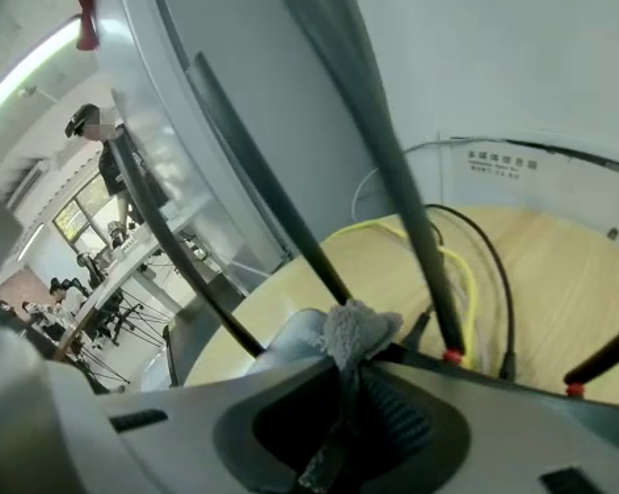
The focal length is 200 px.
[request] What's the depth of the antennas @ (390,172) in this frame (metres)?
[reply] Approximately 0.061 metres.
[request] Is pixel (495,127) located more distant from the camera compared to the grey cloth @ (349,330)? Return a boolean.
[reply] True
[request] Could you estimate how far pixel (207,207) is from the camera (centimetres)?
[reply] Roughly 37.1 centimetres.
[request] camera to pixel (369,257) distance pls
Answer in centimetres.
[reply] It's roughly 24.7 centimetres from the lens.
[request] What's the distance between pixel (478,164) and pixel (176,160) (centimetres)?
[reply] My estimate is 49.9 centimetres.
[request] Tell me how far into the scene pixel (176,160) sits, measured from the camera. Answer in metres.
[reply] It's about 0.314 metres away.
